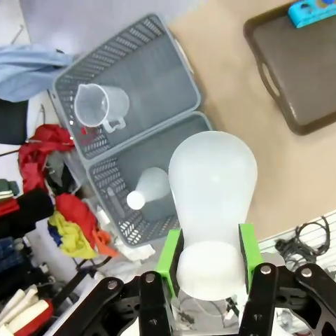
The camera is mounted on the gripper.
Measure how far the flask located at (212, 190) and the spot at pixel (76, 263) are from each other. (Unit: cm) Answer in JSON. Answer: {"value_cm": 211.1}
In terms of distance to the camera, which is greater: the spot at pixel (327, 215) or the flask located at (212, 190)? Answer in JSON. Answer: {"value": "spot at pixel (327, 215)"}
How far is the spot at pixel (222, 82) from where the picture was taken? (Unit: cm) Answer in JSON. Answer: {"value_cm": 55.9}
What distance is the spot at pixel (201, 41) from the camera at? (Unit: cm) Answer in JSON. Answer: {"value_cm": 54.8}
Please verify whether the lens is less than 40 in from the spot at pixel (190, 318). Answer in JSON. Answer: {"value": false}
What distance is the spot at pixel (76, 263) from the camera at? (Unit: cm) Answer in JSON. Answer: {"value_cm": 195.6}
